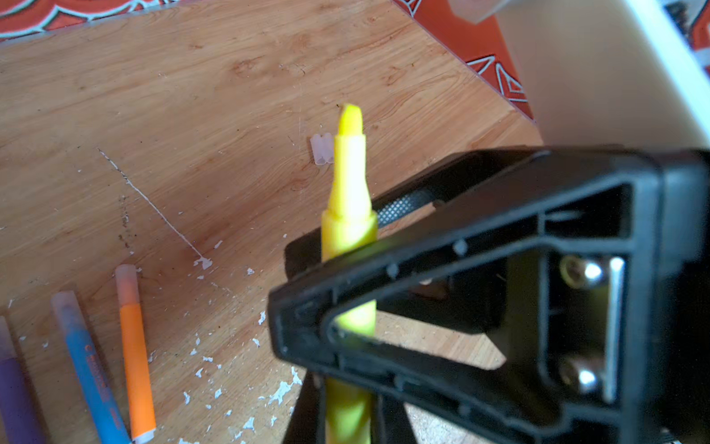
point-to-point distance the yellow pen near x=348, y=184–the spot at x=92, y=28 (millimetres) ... 523
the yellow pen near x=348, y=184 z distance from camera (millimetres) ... 74
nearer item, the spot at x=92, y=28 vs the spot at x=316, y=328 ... spot at x=316, y=328
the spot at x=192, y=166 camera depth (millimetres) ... 337
